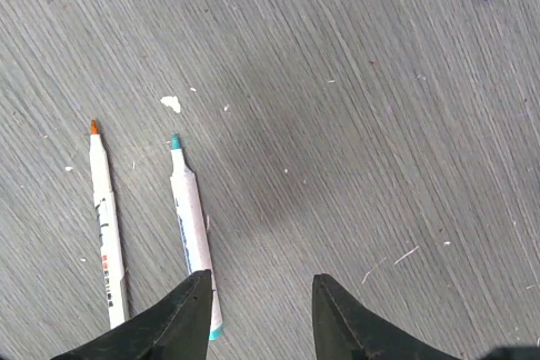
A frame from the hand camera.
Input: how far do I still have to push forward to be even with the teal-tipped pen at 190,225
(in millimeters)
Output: About 66 mm.
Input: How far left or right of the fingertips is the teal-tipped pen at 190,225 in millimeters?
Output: Left 38 mm.
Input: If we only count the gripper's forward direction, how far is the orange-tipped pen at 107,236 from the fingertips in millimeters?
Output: About 59 mm.
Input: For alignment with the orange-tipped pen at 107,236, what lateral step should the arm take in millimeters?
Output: Left 81 mm.
